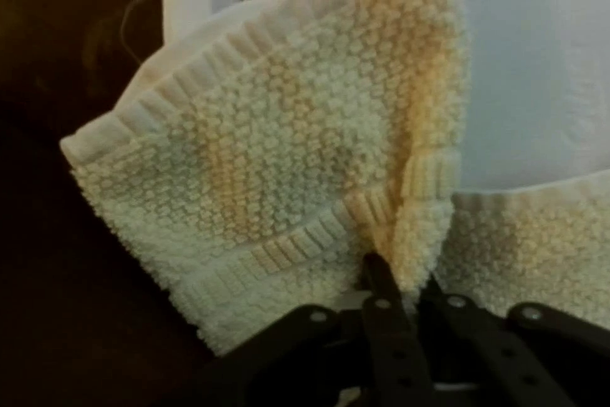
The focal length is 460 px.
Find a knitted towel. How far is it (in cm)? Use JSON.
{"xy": [271, 169], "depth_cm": 15.8}
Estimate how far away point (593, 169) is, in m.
0.16
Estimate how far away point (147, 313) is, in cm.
17.5
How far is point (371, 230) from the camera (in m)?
0.17
